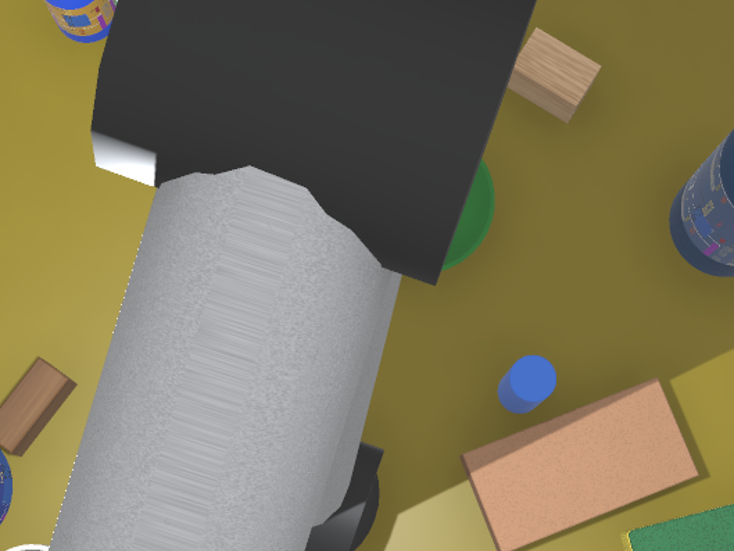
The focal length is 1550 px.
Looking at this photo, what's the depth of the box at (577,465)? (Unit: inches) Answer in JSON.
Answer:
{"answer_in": 39.6}
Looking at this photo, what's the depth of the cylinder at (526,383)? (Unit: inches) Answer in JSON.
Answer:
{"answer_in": 38.0}
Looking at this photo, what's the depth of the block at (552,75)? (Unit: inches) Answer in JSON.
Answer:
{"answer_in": 41.0}
